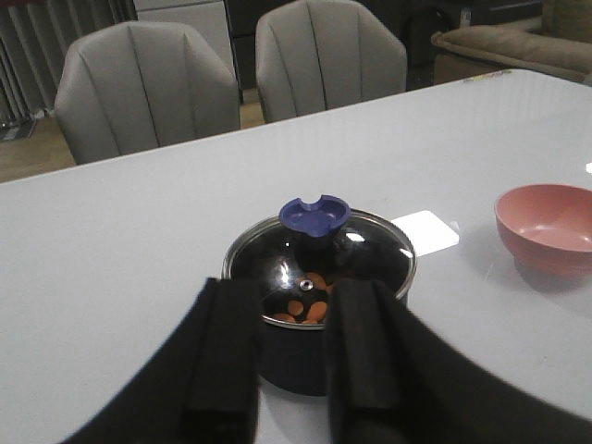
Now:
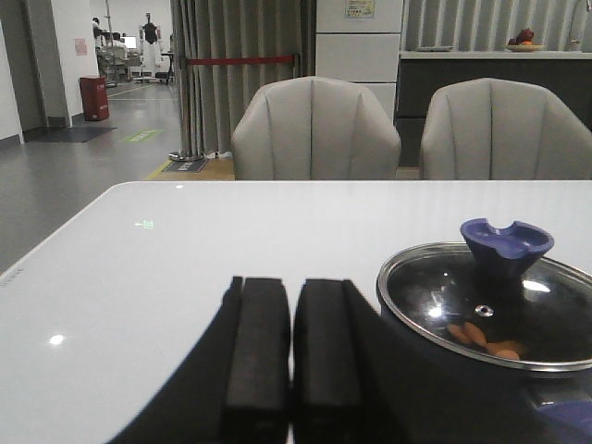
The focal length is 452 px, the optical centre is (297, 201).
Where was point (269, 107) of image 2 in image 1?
[88, 67]
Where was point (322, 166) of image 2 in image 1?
[164, 118]
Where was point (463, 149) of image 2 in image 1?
[297, 76]
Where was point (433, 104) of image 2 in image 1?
[259, 36]
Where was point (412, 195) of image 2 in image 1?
[253, 145]
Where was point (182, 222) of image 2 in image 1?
[19, 235]
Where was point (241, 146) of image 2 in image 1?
[67, 117]
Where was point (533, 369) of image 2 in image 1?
hidden
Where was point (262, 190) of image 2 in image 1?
[101, 172]
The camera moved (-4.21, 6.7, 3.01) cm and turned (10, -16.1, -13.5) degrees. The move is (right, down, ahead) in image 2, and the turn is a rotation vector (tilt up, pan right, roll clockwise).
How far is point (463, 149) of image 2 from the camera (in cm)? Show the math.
Match in image 1: (297, 76)
Lens distortion: small
With the camera's turn undone = (297, 76) rotated by (-10, 16.1, 13.5) degrees = (445, 172)
Shift in y = 172 - 149 = 23 px
Pixels from centre = 172 - 201 = -29 px
Depth = (focal length * move down - pixels from centre * move ahead) / shift = (452 * 6.7 - (-29) * 3.01) / 23 = (3028.4 - (-87.29)) / 23 = 3115.69 / 23 = 135.5 cm
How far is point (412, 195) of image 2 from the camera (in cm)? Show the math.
Match in image 1: (253, 145)
Lens distortion: small
With the camera's turn undone = (253, 145) rotated by (-10, 16.1, 13.5) degrees = (385, 230)
Shift in y = 230 - 195 = 35 px
Pixels from centre = 230 - 201 = 29 px
Depth = (focal length * move down - pixels from centre * move ahead) / shift = (452 * 6.7 - 29 * 3.01) / 35 = (3028.4 - 87.29) / 35 = 2941.11 / 35 = 84.0 cm
